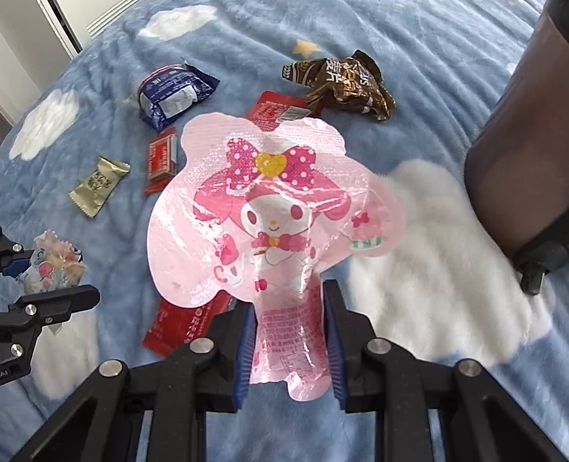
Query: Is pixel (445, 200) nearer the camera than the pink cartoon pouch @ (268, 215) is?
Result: No.
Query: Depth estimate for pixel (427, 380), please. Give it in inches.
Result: 2.6 inches.
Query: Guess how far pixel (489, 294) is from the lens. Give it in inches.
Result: 6.7 inches.
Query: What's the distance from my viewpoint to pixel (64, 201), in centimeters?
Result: 26.6 centimeters.
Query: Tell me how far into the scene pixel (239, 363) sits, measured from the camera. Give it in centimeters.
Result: 7.7 centimeters.
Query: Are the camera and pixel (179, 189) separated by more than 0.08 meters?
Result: Yes.
